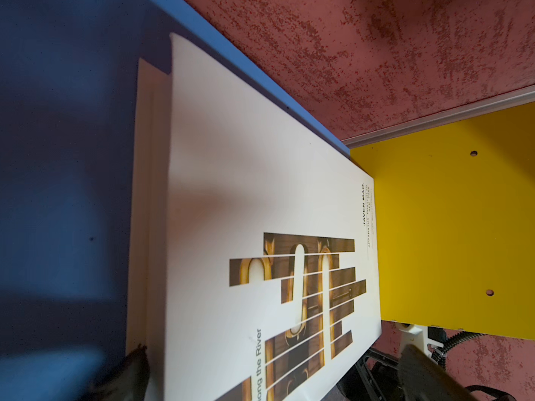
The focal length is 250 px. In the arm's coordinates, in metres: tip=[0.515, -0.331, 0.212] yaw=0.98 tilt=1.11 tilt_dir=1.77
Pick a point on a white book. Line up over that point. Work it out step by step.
White book: pixel (260, 210)
Going straight down, the gripper lands at: (237, 350)
Gap right in the picture ≈ 0.011 m
Gap up in the picture ≈ 0.058 m
Picture right, in the arm's axes = (cos(yaw), sin(yaw)) = (cos(0.98), sin(0.98)) = (0.557, 0.830)
Picture up, in the arm's axes = (-sin(yaw), cos(yaw)) = (-0.830, 0.557)
Move = gap right × picture right + gap up × picture up = 0.011 × (0.557, 0.830) + 0.058 × (-0.830, 0.557) = (-0.042, 0.041) m
Target = tip + move = (0.515, -0.331) + (-0.042, 0.041) = (0.473, -0.290) m
Length of the move = √((-0.042)² + 0.041²) = 0.059 m
Lined up before the move (within 0.02 m)? 0.059 ≥ 0.02, so no
